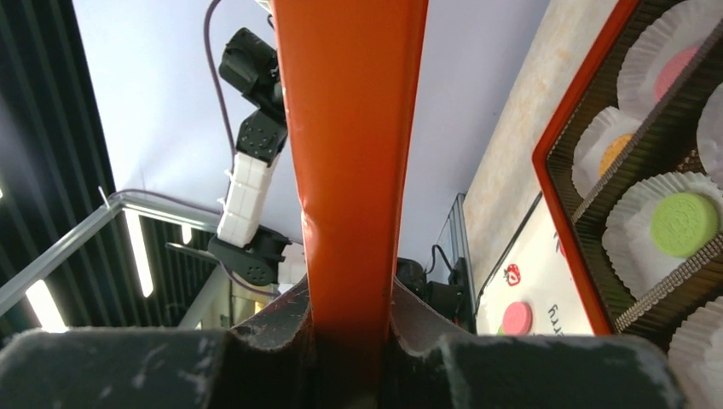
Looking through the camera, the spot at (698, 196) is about 24.0 centimeters away.
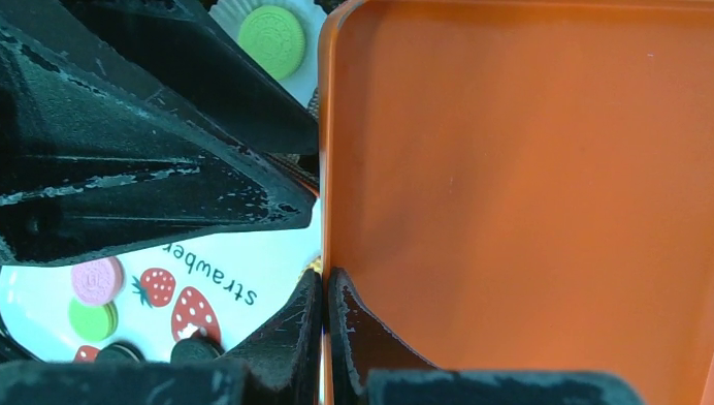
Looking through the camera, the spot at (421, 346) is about 15.9 centimeters away.
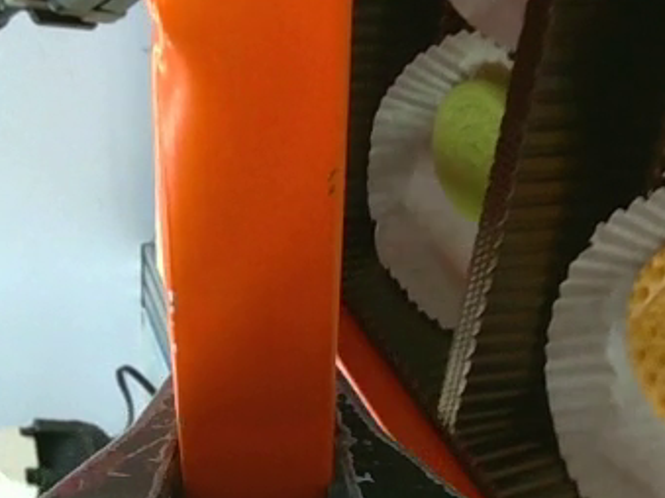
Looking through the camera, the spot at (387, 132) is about 33.9 centimeters away.
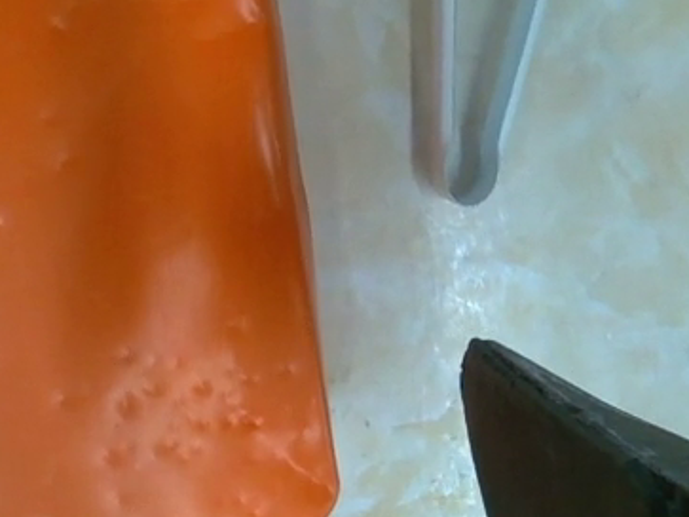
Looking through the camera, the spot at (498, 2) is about 28.0 centimeters away.
